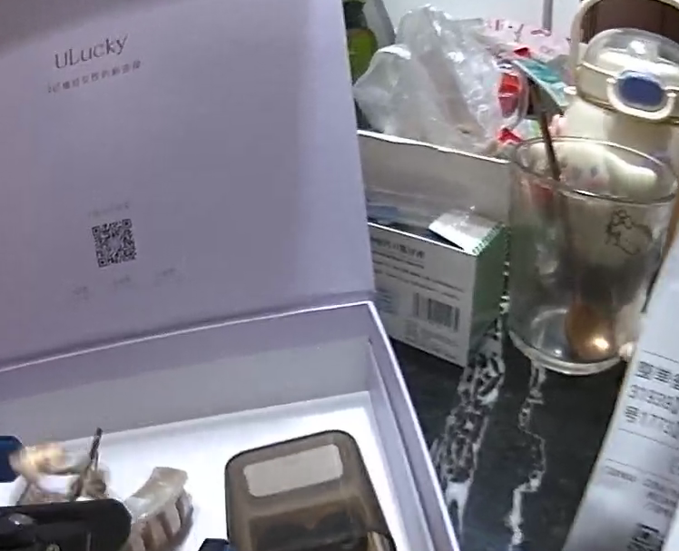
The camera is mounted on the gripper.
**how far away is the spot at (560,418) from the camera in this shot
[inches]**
10.0 in from the camera.

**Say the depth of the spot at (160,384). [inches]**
Roughly 10.0 in.

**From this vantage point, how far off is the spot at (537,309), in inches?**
About 11.4 in.

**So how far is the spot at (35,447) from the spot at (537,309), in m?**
Just about 0.249 m.

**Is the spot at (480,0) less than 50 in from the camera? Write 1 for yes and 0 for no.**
1

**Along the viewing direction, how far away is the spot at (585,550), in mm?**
Roughly 167 mm.

